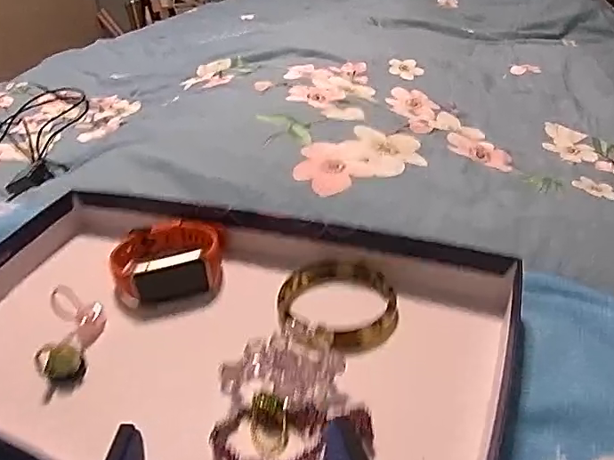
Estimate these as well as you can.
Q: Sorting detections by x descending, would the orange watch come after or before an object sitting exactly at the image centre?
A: after
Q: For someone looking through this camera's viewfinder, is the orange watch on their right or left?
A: left
